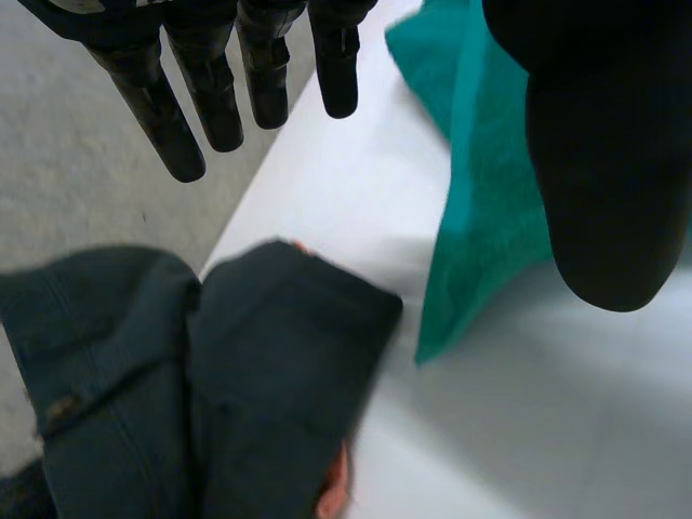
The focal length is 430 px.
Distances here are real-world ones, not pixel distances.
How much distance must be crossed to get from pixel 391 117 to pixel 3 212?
44.5cm

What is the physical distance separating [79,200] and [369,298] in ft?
1.459

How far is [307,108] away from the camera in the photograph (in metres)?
0.595

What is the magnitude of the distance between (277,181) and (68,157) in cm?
24.9

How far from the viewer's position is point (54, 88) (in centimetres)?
49.1

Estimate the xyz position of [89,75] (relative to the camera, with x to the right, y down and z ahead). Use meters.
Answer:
(-0.312, -0.228, 0.508)

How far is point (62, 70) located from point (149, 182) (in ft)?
0.505

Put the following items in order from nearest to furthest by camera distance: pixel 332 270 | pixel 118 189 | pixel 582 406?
pixel 582 406, pixel 332 270, pixel 118 189

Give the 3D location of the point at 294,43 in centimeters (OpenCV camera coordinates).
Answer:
(-8.1, -33.8, 65.0)

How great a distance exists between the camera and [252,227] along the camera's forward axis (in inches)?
20.86

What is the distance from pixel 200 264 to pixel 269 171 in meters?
0.164

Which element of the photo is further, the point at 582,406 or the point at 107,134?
the point at 107,134

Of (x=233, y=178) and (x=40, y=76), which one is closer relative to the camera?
(x=40, y=76)

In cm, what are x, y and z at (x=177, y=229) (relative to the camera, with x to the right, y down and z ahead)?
(-23.2, -4.6, 58.1)

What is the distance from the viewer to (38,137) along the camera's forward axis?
487mm

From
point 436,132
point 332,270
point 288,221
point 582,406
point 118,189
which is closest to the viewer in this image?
point 582,406

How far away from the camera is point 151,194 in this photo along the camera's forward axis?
22.01 inches

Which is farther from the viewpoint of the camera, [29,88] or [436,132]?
[29,88]

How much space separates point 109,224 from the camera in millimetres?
534

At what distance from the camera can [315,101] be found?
589mm

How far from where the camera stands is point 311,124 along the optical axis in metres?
0.542

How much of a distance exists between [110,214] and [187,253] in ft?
0.350

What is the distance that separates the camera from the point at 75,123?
505mm
